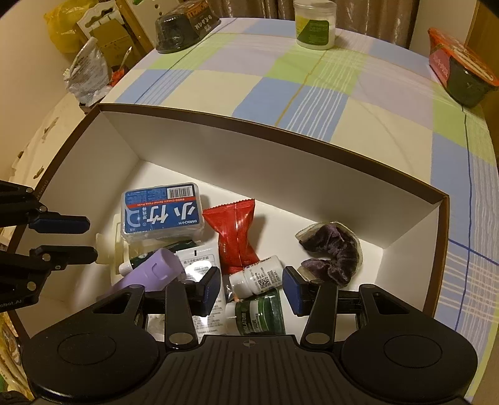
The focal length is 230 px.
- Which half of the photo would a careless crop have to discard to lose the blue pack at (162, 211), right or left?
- Left
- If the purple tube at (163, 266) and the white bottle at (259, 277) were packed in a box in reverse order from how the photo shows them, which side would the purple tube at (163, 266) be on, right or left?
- Right
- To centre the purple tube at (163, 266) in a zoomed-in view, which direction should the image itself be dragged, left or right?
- Right
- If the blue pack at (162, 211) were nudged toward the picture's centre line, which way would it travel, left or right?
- Right
